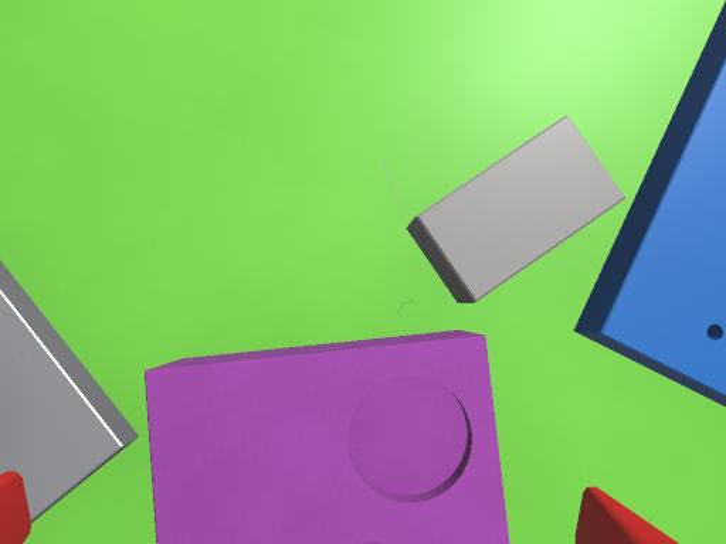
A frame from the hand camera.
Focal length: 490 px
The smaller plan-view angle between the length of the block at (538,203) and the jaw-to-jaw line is 36°.
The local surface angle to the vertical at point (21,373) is 90°.
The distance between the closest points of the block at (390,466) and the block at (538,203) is 0.9 centimetres.
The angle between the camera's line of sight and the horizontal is 86°.
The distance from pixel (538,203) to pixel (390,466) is 8.9 centimetres.
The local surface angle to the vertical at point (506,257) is 90°.
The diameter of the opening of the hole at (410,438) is 3.4 centimetres.
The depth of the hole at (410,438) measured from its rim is 0.6 centimetres.
